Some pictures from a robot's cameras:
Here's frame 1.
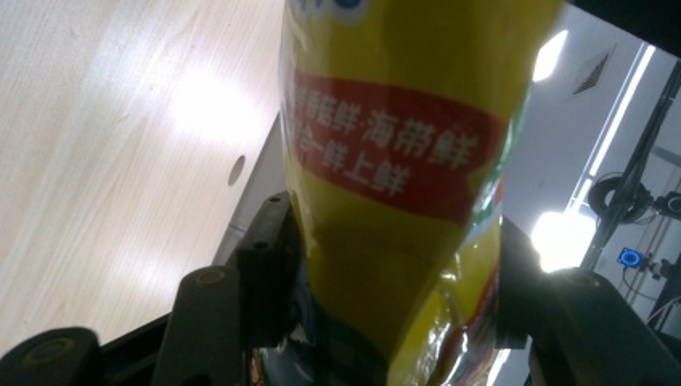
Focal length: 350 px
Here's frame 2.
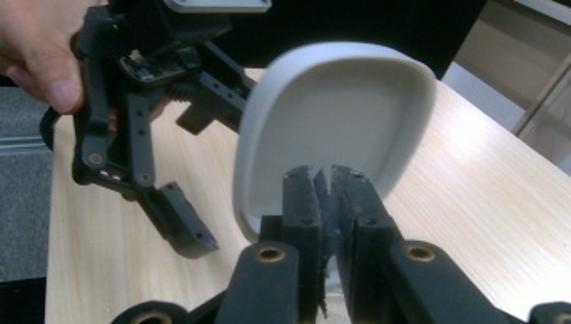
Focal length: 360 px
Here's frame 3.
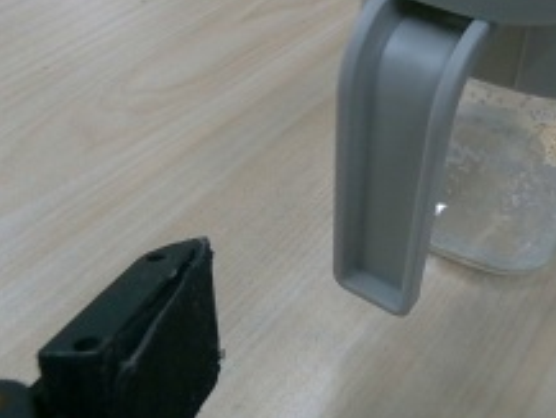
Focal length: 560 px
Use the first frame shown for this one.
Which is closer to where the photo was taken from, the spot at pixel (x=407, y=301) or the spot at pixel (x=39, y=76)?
The spot at pixel (x=407, y=301) is closer to the camera.
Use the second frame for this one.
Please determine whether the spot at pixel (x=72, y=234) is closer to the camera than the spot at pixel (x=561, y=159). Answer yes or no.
Yes
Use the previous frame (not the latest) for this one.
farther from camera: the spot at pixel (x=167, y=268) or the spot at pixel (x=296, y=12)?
The farther one is the spot at pixel (x=296, y=12).
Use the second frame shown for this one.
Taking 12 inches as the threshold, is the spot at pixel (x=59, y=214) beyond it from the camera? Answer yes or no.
No
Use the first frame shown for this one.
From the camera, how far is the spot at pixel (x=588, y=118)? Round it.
Its depth is about 101 inches.
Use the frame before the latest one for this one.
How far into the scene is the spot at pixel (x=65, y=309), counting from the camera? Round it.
It's about 8 inches away.
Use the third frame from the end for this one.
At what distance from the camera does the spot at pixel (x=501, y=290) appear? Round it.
Estimated at 3 inches.
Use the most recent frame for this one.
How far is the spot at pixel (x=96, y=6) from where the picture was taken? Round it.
11 inches or so.
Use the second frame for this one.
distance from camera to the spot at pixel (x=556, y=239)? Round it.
Approximately 14 inches.
